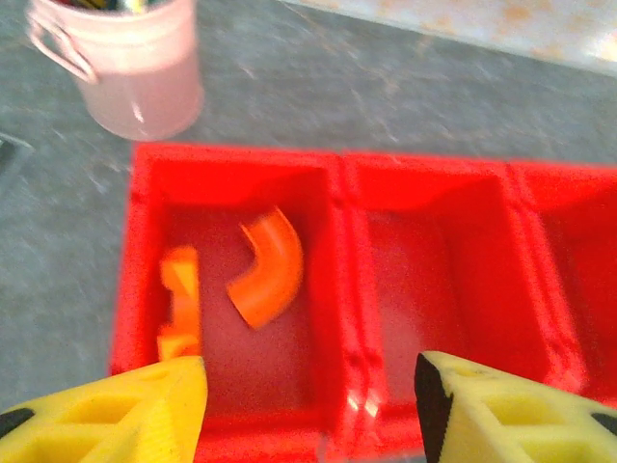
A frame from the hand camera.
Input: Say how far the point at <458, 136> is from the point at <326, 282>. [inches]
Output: ~9.0 in
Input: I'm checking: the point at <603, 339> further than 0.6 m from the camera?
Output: no
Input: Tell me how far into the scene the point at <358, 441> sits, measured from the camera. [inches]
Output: ~8.1 in
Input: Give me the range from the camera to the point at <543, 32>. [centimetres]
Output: ~43.0 cm
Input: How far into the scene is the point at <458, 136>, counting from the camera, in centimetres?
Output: ~36.4 cm
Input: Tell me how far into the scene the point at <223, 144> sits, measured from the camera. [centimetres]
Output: ~31.2 cm
